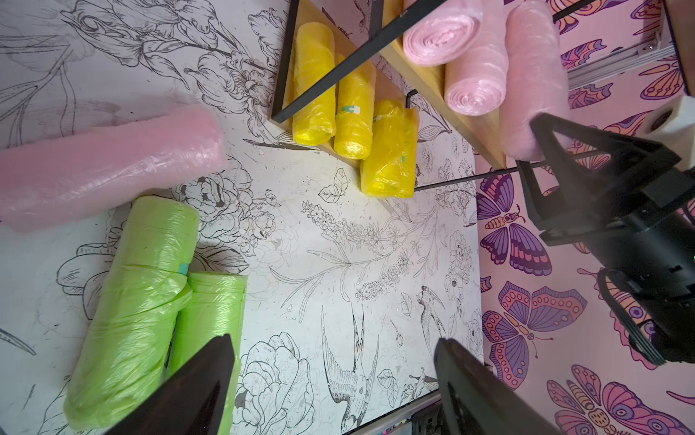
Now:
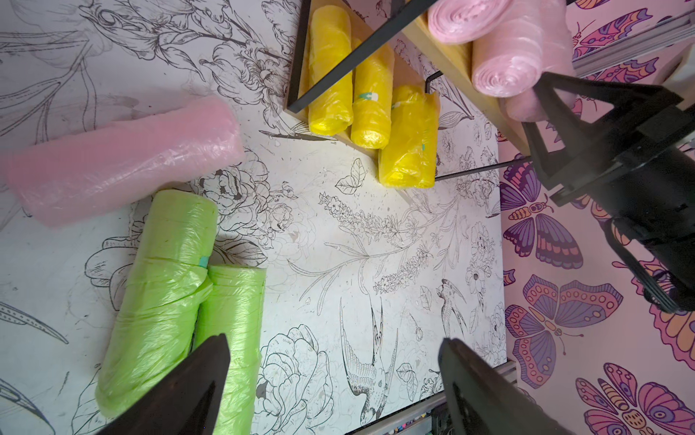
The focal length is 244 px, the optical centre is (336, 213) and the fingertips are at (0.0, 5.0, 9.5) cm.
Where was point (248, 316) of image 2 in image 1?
[228, 323]
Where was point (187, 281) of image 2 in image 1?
[166, 288]
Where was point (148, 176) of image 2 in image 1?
[128, 182]
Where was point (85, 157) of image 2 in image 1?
[62, 162]
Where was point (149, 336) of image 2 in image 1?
[124, 344]
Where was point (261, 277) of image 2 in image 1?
[242, 285]
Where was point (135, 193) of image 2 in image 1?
[114, 199]
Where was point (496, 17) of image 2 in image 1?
[464, 44]
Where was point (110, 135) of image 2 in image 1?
[89, 141]
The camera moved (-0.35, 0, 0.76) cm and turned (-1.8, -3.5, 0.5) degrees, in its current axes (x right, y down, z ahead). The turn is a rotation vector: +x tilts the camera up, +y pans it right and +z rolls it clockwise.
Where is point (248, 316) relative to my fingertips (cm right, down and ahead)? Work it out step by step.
Same point in image 1: (228, 323)
Lens distortion: small
Without the rotation = (228, 323) rotated by (1.8, 3.5, -0.5) degrees = (248, 312)
Shift in y = 312 - 316 = -4 px, too small to triangulate
Estimated depth ≈ 20.5 cm
Right of the camera ≈ -7.4 cm
Down from the camera ≈ 8.1 cm
From the fingertips = (right, down, depth) - fingertips = (-7.4, 8.1, 20.5) - (0.0, 5.0, 9.5) = (-7.4, 3.1, 11.0) cm
Between the fingers? no
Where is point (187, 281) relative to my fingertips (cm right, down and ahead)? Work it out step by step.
Same point in image 1: (166, 288)
Lens distortion: small
Without the rotation = (166, 288) rotated by (1.8, 3.5, -0.5) degrees = (189, 278)
Shift in y = 278 - 281 = -3 px, too small to triangulate
Estimated depth ≈ 18.1 cm
Right of the camera ≈ -11.0 cm
Down from the camera ≈ 4.7 cm
From the fingertips = (right, down, depth) - fingertips = (-11.0, 4.7, 18.1) - (0.0, 5.0, 9.5) = (-11.0, -0.3, 8.6) cm
Between the fingers? no
